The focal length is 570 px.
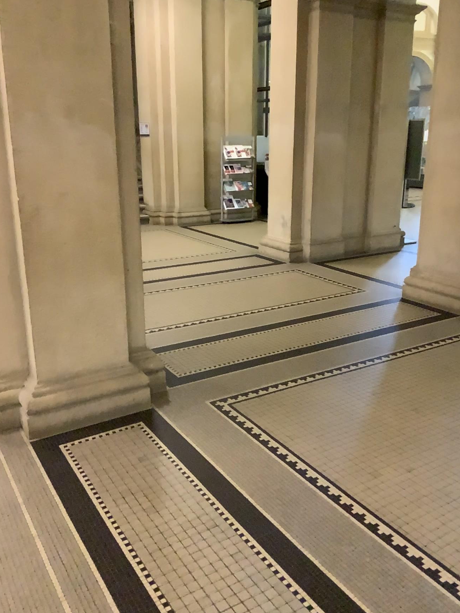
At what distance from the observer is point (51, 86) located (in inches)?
111

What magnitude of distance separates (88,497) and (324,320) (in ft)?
9.55

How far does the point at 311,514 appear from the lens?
98.0 inches

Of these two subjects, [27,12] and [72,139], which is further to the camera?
[72,139]

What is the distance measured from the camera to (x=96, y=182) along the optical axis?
310cm

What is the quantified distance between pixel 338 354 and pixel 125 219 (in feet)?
6.30

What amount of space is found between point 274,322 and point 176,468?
230 centimetres

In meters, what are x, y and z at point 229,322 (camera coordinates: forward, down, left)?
(4.92, 0.14, 0.01)

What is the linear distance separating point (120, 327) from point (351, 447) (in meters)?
1.49

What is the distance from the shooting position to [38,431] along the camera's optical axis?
315 centimetres

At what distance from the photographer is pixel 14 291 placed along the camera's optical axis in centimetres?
310

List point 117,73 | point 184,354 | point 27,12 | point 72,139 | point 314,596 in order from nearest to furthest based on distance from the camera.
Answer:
point 314,596 < point 27,12 < point 72,139 < point 117,73 < point 184,354

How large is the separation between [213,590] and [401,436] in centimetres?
147

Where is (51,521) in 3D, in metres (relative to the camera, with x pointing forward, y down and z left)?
(2.44, 0.92, 0.76)

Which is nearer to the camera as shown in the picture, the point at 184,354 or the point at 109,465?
the point at 109,465

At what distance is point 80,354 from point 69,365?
83 millimetres

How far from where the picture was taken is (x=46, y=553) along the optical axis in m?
2.26

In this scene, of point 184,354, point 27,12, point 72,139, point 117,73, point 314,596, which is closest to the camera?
point 314,596

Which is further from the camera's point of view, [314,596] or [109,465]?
[109,465]

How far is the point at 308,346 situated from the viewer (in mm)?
4436

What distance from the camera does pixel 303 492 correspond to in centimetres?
264

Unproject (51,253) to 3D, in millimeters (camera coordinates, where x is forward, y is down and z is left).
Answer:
(3021, -282, 953)

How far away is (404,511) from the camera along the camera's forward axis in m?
2.50
